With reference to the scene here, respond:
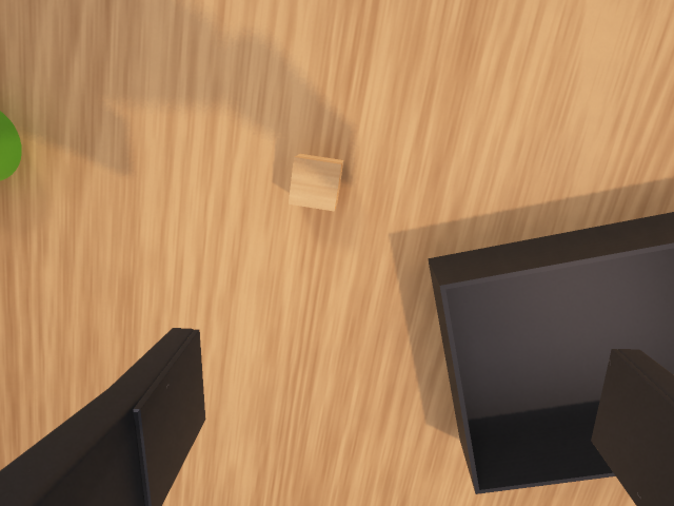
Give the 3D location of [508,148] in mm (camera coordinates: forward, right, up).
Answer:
(199, 74, 45)

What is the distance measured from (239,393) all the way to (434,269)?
4.80 inches

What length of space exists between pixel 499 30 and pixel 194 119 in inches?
5.27

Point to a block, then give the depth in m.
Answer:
(315, 181), 0.189 m

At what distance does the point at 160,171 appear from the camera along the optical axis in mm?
212

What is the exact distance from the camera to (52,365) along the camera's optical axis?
0.244 m

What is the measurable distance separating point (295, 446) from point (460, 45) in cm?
21.1

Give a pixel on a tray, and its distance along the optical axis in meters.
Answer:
[549, 343], 0.220 meters

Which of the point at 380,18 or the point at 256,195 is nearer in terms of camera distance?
the point at 380,18

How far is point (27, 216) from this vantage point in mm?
222

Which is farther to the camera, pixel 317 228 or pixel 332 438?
pixel 332 438

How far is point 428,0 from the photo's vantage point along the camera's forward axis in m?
0.186

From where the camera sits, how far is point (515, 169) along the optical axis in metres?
0.202

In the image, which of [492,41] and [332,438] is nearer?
[492,41]

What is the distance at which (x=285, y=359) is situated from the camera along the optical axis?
234 mm

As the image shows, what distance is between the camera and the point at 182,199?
0.705 ft

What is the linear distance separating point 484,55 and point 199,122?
0.125 metres

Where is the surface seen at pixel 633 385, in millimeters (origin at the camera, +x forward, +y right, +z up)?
(87, 56, -25)

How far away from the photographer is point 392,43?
7.52 inches
